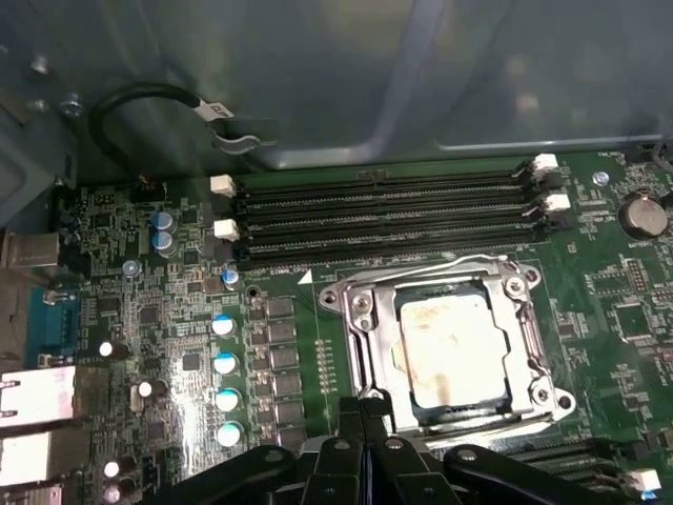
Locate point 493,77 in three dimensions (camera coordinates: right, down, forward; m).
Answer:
(0.059, -0.067, 0.154)

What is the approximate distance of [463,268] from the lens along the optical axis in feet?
0.615

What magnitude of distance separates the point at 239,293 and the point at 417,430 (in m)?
0.092

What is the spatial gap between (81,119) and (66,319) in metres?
0.077

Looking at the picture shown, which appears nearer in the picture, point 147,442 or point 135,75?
point 135,75

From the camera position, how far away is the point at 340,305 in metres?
0.178

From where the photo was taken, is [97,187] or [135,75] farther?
[97,187]

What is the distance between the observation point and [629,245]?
0.666 ft

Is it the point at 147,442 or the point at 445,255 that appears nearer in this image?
the point at 147,442

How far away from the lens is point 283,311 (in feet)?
0.558

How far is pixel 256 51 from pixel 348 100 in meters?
0.042

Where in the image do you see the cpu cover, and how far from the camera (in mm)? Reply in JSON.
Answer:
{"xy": [384, 352], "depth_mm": 170}

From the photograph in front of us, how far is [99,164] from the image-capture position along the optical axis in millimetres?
169

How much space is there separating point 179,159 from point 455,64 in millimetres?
116

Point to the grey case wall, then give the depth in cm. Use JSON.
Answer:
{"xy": [421, 84], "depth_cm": 15.4}

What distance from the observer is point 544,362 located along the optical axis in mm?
175

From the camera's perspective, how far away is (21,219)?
155 mm

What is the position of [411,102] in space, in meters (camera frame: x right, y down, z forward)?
(0.031, -0.061, 0.164)

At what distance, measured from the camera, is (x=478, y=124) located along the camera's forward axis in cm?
18.5
